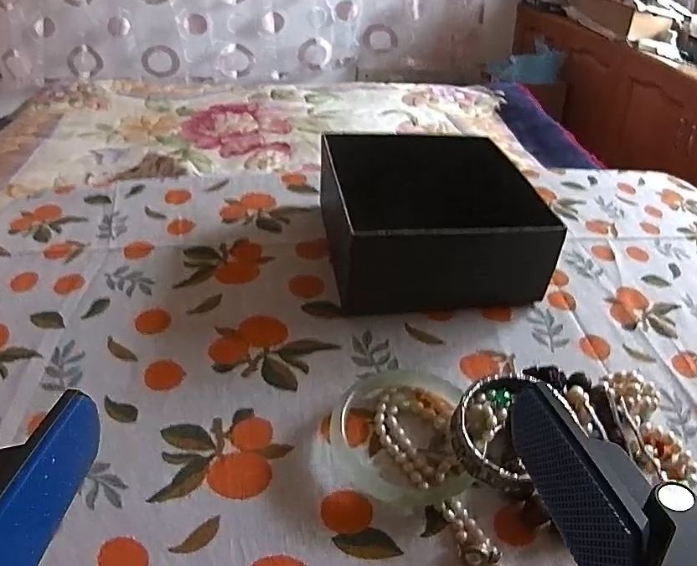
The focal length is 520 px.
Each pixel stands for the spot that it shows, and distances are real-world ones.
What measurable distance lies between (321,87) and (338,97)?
7.9cm

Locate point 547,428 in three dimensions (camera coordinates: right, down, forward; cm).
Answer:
(4.2, 3.0, 9.9)

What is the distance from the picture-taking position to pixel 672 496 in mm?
68

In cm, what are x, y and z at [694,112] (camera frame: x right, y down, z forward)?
(107.1, -49.0, 124.9)

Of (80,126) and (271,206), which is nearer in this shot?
(271,206)

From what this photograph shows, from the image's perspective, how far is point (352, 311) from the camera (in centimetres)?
28.7

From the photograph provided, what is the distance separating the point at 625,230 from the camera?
15.36 inches

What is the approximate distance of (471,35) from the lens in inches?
81.82

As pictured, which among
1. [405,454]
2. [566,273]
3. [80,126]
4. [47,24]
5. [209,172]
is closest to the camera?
[405,454]

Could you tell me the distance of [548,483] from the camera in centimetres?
9.6

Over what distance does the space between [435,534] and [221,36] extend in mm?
2120

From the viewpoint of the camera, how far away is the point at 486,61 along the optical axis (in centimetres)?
216.6

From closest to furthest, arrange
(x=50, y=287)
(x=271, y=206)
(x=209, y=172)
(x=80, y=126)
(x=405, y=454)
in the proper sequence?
(x=405, y=454)
(x=50, y=287)
(x=271, y=206)
(x=209, y=172)
(x=80, y=126)

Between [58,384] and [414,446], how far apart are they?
0.18 m

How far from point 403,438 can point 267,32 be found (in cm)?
207.1

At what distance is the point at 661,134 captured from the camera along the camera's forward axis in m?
1.41

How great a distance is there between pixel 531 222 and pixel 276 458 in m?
0.21

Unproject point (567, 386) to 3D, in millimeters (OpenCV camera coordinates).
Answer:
(110, 52, 238)

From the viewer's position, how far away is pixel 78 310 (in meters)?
0.28

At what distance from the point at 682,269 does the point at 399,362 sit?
0.862ft

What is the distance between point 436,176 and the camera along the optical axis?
1.232 ft

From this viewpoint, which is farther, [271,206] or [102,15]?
[102,15]

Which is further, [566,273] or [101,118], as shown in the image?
[101,118]
